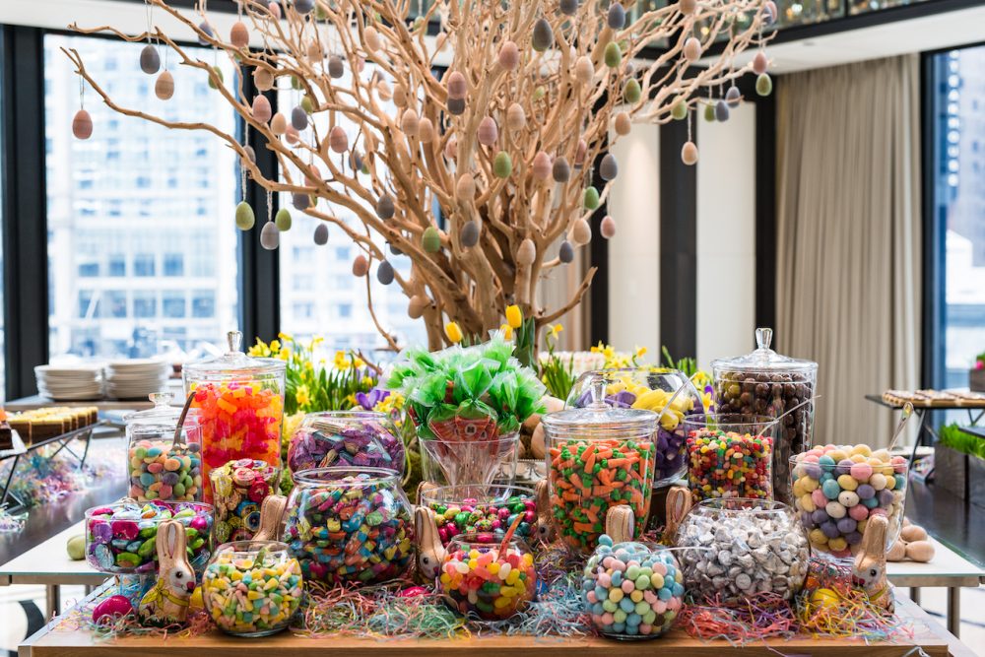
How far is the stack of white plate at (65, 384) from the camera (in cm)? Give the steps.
Edge pixels: (36, 383), (103, 381)
Physical size ≈ 25.1 cm
Size in the image = √((103 − 36)² + (383 − 381)²) = 67 px
Focal length ≈ 1030 px
Distance = focal length × physical size / size in the image = 1030 × 25.1 / 67 = 385.9 cm
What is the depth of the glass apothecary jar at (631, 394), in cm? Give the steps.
Edge pixels: (567, 409), (704, 409)
Physical size ≈ 21.3 cm
Size in the image = 704 − 567 = 137 px
Distance = focal length × physical size / size in the image = 1030 × 21.3 / 137 = 160.1 cm
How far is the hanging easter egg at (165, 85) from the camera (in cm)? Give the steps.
Edge pixels: (164, 70), (164, 100)
Physical size ≈ 4.7 cm
Size in the image = 100 − 70 = 30 px
Distance = focal length × physical size / size in the image = 1030 × 4.7 / 30 = 161.4 cm
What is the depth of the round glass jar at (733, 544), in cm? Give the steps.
Edge pixels: (673, 549), (809, 549)
Physical size ≈ 16.2 cm
Size in the image = 809 − 673 = 136 px
Distance = focal length × physical size / size in the image = 1030 × 16.2 / 136 = 122.7 cm
